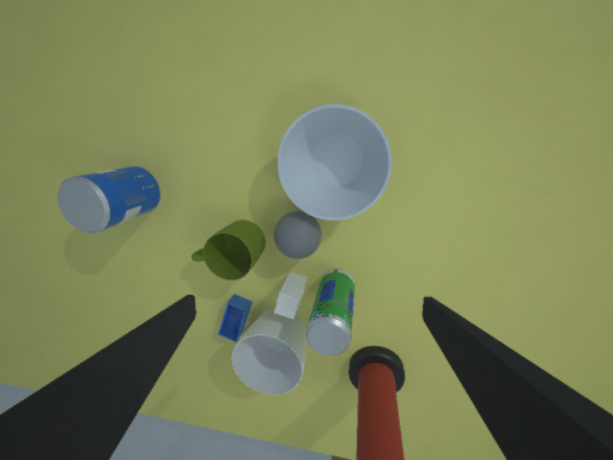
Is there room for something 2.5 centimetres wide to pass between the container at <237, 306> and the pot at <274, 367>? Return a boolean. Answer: false
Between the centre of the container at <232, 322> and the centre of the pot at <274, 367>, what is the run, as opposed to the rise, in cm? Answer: 8.0
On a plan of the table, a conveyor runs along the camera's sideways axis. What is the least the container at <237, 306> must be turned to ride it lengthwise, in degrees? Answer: 71
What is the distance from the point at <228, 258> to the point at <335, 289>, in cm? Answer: 17.9
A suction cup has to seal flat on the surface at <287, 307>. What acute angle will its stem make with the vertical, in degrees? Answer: 0
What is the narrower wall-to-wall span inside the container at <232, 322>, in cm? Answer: 2.9
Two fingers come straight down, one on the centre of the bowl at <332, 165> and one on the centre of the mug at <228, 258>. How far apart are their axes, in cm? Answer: 18.9
